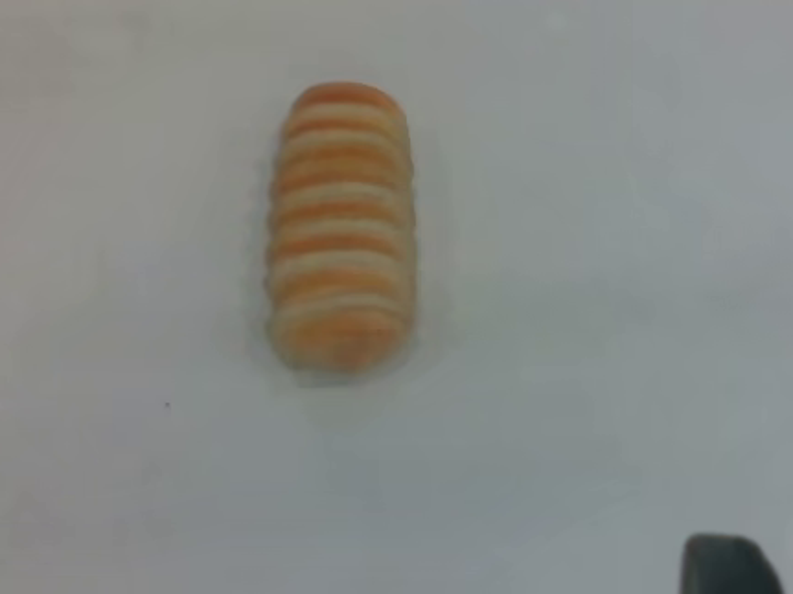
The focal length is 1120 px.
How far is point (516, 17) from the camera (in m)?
0.587
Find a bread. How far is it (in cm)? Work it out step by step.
Position in the image: (341, 256)
Opposite edges: (271, 228), (413, 228)
Span in the image = 413 - 271 = 142 px
Real span ≈ 6.1 cm
Depth = focal length * real span / span in the image = 1120 * 6.1 / 142 = 48.1 cm
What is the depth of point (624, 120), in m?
0.554
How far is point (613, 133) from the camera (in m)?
0.550
